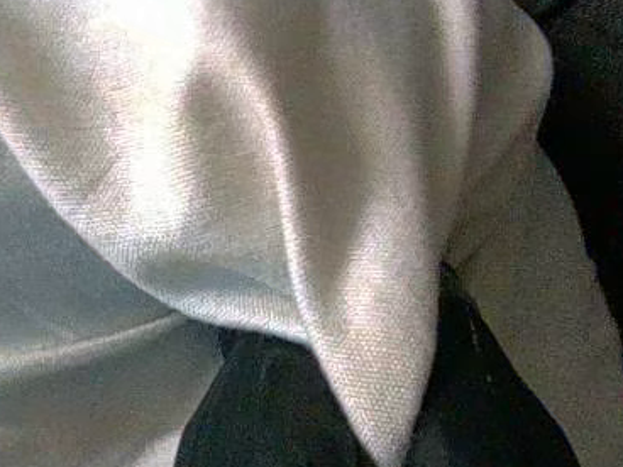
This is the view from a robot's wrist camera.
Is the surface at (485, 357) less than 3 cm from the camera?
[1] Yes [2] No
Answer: [2] No
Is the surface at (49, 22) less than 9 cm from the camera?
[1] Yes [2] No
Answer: [1] Yes
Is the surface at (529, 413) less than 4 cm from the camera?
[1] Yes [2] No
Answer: [2] No
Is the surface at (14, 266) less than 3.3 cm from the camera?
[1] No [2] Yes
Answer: [1] No
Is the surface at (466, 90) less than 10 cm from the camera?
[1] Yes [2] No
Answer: [1] Yes
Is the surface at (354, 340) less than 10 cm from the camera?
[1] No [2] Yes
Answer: [2] Yes
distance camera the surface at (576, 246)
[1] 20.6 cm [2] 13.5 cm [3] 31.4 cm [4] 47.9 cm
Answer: [2] 13.5 cm
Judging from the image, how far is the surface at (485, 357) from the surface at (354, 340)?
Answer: 1.2 cm
